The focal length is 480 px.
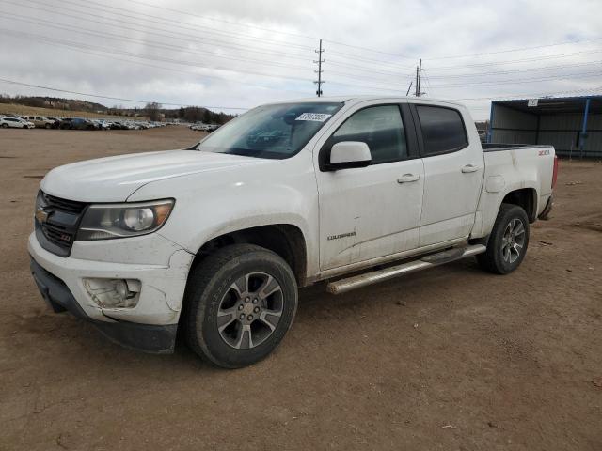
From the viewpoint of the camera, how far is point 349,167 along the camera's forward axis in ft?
11.5

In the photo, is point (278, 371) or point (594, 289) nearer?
point (278, 371)

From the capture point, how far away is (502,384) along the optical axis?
3090 mm

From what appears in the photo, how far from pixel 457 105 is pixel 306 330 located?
2.80m

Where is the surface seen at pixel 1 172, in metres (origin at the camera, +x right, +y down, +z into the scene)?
(-8.96, -1.59, 14.35)

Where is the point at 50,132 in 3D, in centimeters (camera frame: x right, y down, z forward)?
(-2517, -930, 4819)

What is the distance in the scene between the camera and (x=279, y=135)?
3.82 meters

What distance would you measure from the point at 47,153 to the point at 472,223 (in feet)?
76.4

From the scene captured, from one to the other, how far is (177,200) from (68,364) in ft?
4.66

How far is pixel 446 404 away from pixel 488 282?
2.59 metres

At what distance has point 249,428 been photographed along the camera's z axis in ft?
8.56

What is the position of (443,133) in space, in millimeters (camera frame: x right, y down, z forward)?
(1355, -872, 4562)

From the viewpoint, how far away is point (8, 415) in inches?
104

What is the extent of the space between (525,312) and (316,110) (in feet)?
8.46

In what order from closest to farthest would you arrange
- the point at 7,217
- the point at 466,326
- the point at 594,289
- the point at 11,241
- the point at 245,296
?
the point at 245,296, the point at 466,326, the point at 594,289, the point at 11,241, the point at 7,217

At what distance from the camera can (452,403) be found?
2873mm

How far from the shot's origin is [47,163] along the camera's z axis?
18.1 meters

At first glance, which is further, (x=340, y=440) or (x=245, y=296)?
(x=245, y=296)

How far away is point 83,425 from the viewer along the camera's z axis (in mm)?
2596

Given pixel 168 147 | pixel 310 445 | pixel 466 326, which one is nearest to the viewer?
pixel 310 445

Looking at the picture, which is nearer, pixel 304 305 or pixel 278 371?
pixel 278 371

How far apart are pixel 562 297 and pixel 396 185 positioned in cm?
216

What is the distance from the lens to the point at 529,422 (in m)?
2.70
